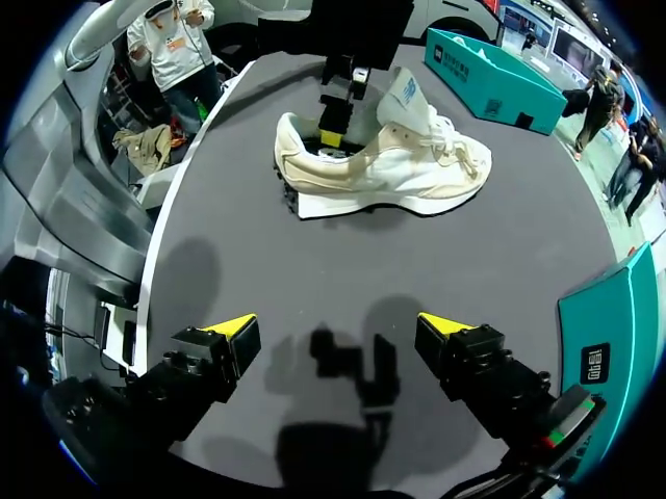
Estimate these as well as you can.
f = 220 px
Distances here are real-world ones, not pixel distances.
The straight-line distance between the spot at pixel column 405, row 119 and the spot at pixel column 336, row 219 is 145 mm.
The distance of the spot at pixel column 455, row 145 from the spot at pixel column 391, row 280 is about 171 mm.
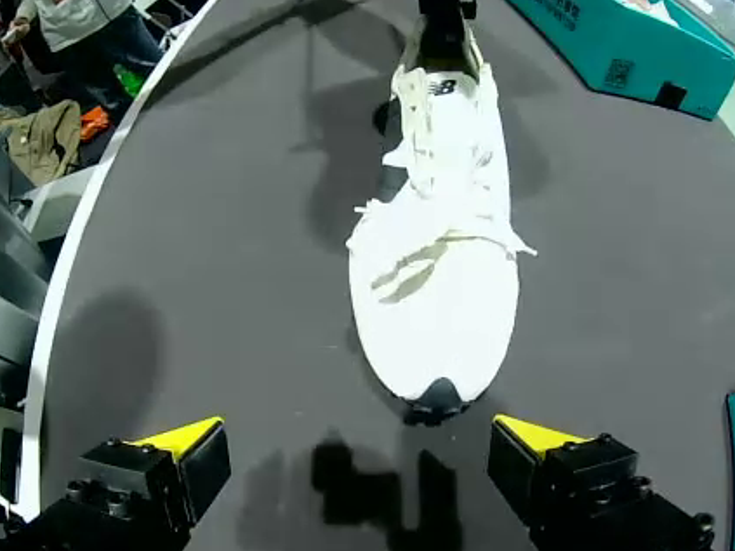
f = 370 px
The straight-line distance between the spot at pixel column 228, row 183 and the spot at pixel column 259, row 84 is 176 mm.
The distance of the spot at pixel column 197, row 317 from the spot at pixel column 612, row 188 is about 391 mm.
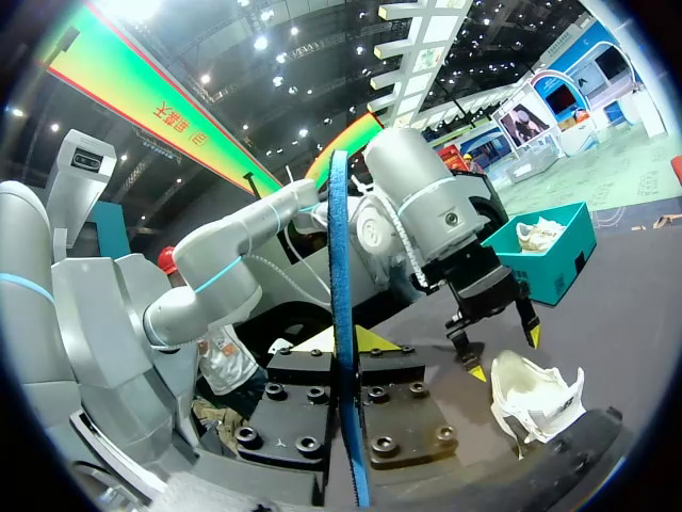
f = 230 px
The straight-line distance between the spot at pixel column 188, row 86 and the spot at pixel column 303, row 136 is 4016 mm.
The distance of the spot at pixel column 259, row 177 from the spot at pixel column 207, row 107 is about 2953 mm.
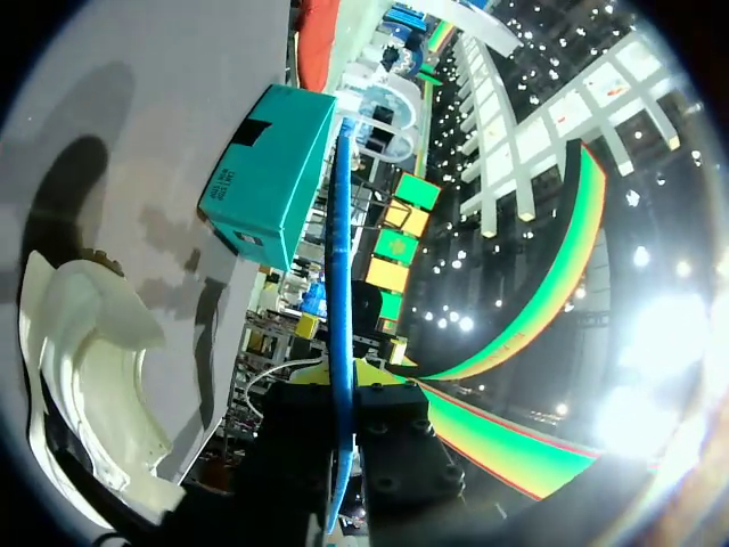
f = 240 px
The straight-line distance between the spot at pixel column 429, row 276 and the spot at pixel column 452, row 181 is 3115 mm.
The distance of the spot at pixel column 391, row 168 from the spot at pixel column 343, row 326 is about 7600 mm.
